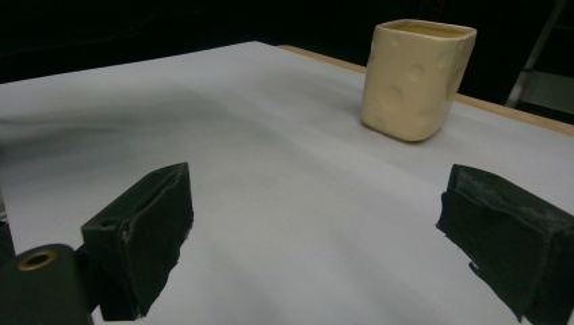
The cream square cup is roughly 9.3 centimeters across.
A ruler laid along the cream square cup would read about 13.8 centimeters.
